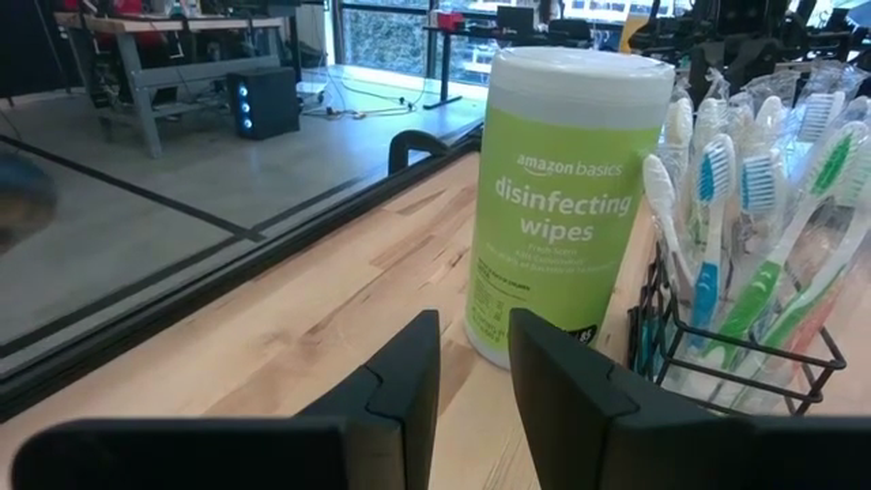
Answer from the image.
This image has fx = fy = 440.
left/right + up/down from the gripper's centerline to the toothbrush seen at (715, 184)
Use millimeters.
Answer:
right 121mm / up 13mm
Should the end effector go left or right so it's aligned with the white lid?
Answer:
right
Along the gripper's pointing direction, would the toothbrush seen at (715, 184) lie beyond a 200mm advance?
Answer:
no
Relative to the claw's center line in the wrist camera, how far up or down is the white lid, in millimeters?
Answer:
up 60mm
